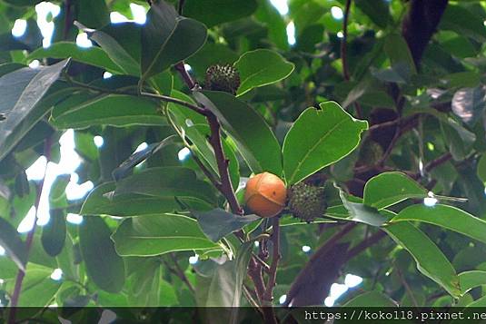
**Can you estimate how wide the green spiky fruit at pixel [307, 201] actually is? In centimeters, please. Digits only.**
3.0

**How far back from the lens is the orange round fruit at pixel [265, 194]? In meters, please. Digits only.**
0.866

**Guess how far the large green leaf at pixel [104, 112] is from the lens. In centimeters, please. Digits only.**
94.7

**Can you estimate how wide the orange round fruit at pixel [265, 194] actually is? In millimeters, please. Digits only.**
31

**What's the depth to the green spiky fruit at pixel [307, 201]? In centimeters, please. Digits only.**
88.3

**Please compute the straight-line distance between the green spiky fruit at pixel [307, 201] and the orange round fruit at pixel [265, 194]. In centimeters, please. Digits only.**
3.5

